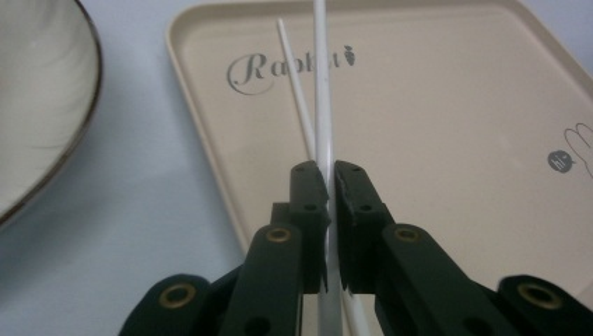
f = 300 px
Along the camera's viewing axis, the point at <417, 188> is 19cm out.
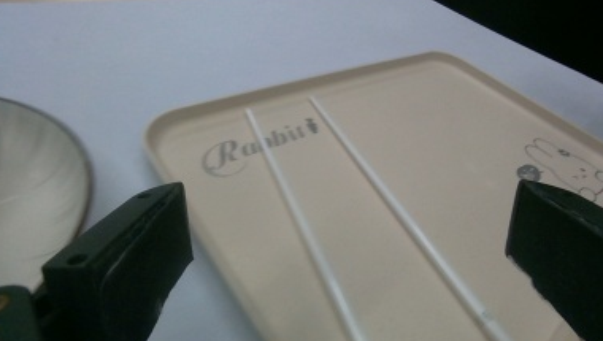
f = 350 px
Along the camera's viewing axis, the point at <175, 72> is 30cm out.
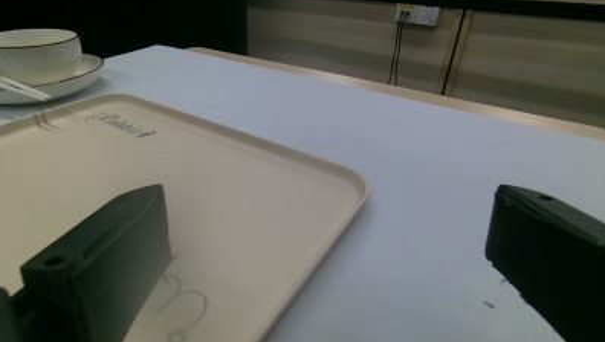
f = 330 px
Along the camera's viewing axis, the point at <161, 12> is 114cm out.
